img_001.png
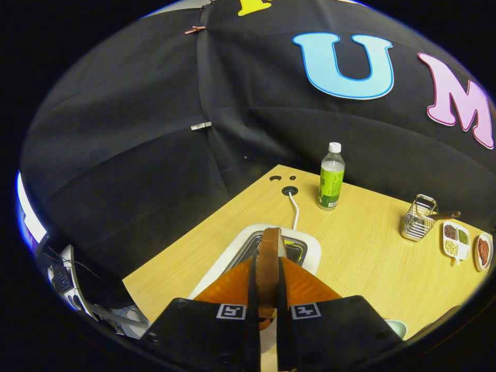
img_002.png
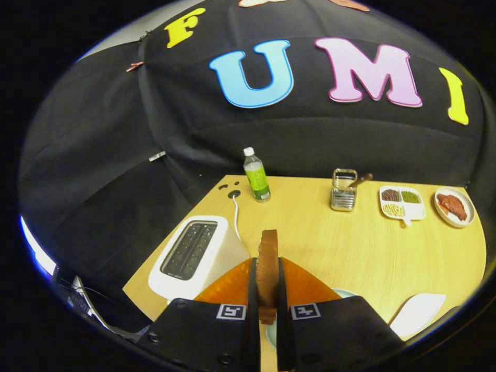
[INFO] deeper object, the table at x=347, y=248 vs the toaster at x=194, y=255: The table
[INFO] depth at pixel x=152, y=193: 86.4 centimetres
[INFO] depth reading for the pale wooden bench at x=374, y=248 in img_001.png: 30.6 centimetres
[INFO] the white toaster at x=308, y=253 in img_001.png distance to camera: 18.2 centimetres
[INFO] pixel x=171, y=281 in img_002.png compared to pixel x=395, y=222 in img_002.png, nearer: Pixel x=171, y=281 in img_002.png
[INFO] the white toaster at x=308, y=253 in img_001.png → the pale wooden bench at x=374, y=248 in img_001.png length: 27.3 centimetres
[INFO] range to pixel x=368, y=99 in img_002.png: 39.5 centimetres
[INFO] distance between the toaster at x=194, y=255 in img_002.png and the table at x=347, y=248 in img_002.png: 34.4 centimetres
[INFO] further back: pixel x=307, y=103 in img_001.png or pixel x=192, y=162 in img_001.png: Pixel x=192, y=162 in img_001.png
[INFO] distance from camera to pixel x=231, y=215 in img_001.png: 53.6 centimetres
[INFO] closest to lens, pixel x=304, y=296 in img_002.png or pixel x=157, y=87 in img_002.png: Pixel x=304, y=296 in img_002.png
